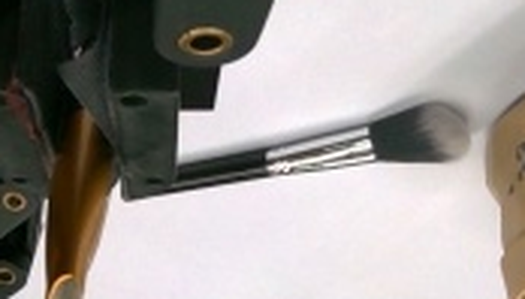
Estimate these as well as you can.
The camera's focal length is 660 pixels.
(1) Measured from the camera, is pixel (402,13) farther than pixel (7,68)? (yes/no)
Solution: yes
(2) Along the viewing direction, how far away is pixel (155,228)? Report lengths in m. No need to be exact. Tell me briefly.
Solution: The estimated depth of pixel (155,228) from the camera is 0.36 m.
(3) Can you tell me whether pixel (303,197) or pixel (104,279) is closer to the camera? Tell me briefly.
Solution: Comparing how far pixel (303,197) and pixel (104,279) are from the camera, the nearer is pixel (303,197).
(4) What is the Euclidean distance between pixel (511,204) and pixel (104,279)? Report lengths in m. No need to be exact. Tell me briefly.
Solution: The direct distance between pixel (511,204) and pixel (104,279) works out to 0.27 m.
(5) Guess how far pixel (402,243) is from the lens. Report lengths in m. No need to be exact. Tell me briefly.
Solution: From the viewpoint of this photo, pixel (402,243) is 0.35 m away.
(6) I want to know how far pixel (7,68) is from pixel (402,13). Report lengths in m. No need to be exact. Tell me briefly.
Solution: The estimated distance from pixel (402,13) to pixel (7,68) is 0.19 m.
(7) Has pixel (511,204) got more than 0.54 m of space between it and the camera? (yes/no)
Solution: no
